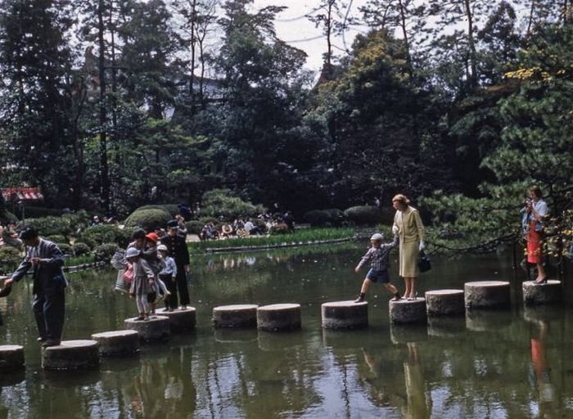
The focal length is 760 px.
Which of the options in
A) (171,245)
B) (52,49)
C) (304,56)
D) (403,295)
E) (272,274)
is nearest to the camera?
(171,245)

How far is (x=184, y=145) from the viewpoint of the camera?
128ft

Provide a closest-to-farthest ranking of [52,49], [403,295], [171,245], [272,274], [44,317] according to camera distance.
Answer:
1. [44,317]
2. [171,245]
3. [403,295]
4. [272,274]
5. [52,49]

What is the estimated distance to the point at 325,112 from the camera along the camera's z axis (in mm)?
41094

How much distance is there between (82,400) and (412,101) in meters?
33.2

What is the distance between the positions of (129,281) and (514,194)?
5772 mm

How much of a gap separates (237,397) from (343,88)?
34.1 meters

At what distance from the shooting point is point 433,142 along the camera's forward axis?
38.7 m

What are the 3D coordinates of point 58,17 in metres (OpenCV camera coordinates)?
(-11.21, -9.44, 37.41)

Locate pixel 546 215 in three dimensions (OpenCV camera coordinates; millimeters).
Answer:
(3561, 84, 10422)

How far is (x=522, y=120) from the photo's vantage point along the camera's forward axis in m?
15.1

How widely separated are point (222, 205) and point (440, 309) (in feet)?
87.1

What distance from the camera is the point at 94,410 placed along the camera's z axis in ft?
22.5

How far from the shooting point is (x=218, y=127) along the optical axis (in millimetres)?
41812

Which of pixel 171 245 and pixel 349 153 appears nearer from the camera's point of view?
pixel 171 245

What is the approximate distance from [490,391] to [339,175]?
33.6 meters

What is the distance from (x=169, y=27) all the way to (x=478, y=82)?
19472mm

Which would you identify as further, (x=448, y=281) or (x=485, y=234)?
(x=448, y=281)

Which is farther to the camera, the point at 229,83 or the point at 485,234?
the point at 229,83

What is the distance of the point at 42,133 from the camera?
37.6 meters

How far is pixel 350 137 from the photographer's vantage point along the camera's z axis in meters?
39.9

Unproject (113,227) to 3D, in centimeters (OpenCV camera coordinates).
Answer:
(-644, 65, 2828)

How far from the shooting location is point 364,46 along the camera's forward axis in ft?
135
